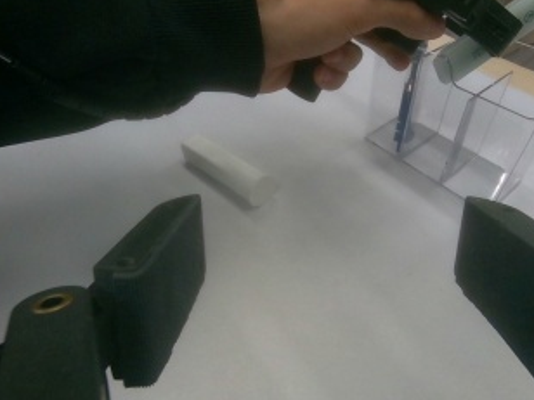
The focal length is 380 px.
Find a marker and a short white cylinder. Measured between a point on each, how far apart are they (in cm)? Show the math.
Marker: pixel (460, 58), depth ≈ 25.8 cm
Short white cylinder: pixel (227, 170), depth ≈ 29.2 cm
Difference across the image ≈ 18.2 cm
Depth difference = 29.2 − 25.8 = 3.4 cm
Straight-line distance = √(difference across the image² + depth difference²) = √(18.2² + 3.4²) = 18.5 cm
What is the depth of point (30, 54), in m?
0.16
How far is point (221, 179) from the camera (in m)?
0.30
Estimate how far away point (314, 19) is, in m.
0.20
